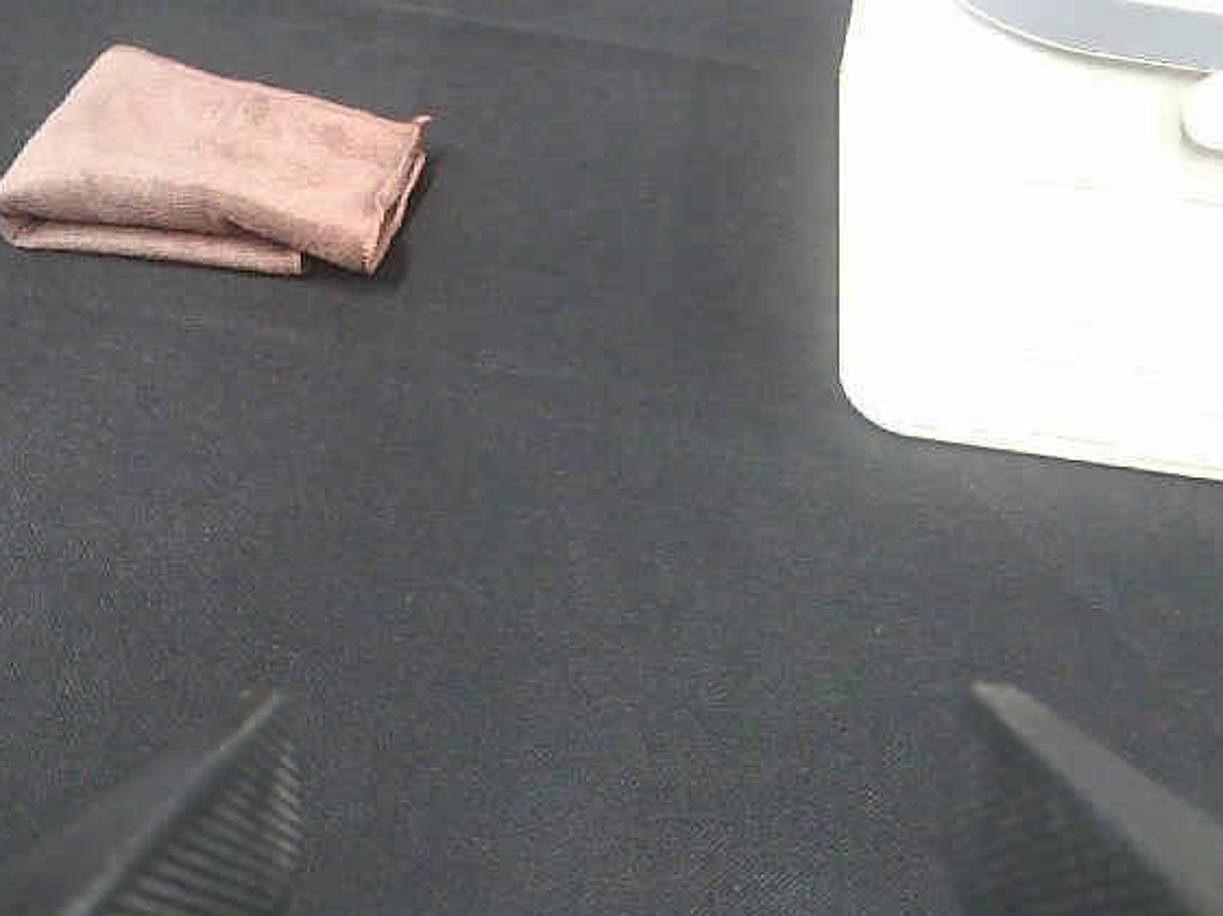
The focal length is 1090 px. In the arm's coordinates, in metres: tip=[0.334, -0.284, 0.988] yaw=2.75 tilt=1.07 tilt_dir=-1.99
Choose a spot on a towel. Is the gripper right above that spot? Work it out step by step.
Towel: pixel (208, 164)
Going straight down, the gripper lands: below the image
Gap right in the image ≈ -0.149 m
Gap up in the image ≈ 0.326 m
Image right, in the arm's axes = (cos(yaw), sin(yaw)) = (cos(2.75), sin(2.75)) = (-0.924, 0.382)
Image up, in the arm's axes = (-sin(yaw), cos(yaw)) = (-0.382, -0.924)
Move = gap right × image right + gap up × image up = -0.149 × (-0.924, 0.382) + 0.326 × (-0.382, -0.924) = (0.013, -0.358) m
Target = tip + move = (0.334, -0.284) + (0.013, -0.358) = (0.347, -0.642) m
Length of the move = √(0.013² + (-0.358)²) = 0.358 m
Lined up (within 0.02 m)? 0.358 ≥ 0.02, so no
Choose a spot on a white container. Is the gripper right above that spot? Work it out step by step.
White container: pixel (1078, 238)
Going straight down, the gripper lands: below the image
Gap right in the image ≈ 0.150 m
Gap up in the image ≈ 0.223 m
Image right, in the arm's axes = (cos(yaw), sin(yaw)) = (cos(2.75), sin(2.75)) = (-0.924, 0.382)
Image up, in the arm's axes = (-sin(yaw), cos(yaw)) = (-0.382, -0.924)
Move = gap right × image right + gap up × image up = 0.150 × (-0.924, 0.382) + 0.223 × (-0.382, -0.924) = (-0.224, -0.149) m
Target = tip + move = (0.334, -0.284) + (-0.224, -0.149) = (0.110, -0.433) m
Length of the move = √((-0.224)² + (-0.149)²) = 0.269 m
Lined up (within 0.02 m)? 0.269 ≥ 0.02, so no
